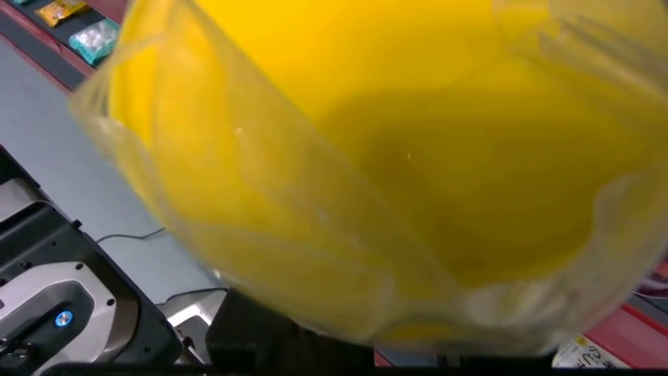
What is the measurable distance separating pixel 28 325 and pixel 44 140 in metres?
1.420

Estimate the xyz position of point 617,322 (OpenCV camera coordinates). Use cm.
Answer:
(18.2, 8.5, 22.2)

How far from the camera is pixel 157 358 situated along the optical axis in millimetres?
348

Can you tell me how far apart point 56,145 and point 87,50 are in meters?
0.689

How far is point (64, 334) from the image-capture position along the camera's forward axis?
1.163 feet

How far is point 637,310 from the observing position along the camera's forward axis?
21.3cm

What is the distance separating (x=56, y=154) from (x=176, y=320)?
987mm

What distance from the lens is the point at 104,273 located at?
1.221ft

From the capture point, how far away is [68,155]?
138.8 cm

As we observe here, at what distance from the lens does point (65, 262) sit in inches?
14.49

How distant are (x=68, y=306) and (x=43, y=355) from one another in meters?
0.047

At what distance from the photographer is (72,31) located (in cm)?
97.6

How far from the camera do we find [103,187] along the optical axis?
1325 millimetres

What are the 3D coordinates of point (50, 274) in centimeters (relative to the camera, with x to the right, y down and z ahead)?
(-29.6, 8.9, 36.1)

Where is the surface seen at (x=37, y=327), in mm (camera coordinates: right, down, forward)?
(-306, 143, 357)

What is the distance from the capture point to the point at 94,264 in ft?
1.238

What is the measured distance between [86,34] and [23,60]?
102.6 centimetres
